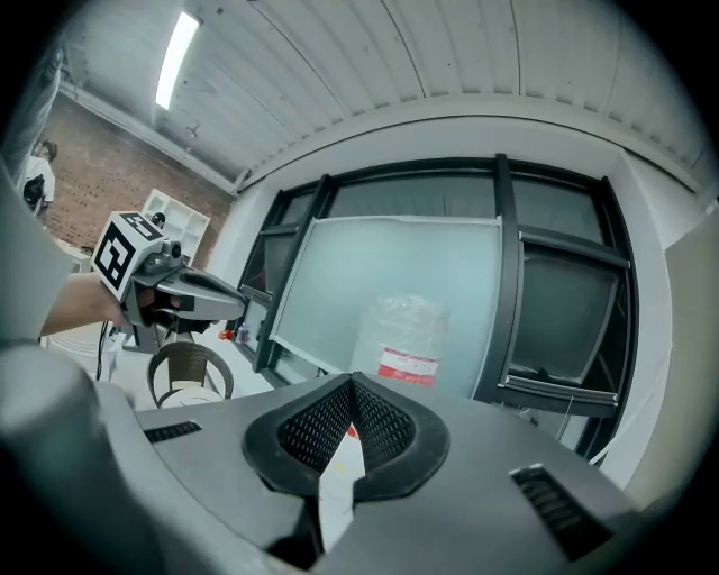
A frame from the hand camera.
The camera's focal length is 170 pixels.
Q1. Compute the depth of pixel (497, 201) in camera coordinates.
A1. ~89.6 cm.

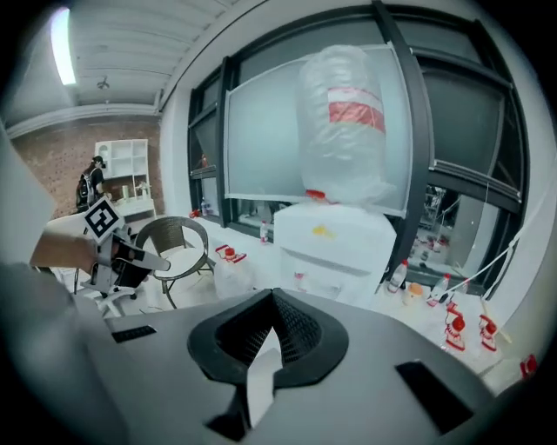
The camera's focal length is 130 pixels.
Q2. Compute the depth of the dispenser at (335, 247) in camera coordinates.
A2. ~28.3 cm.

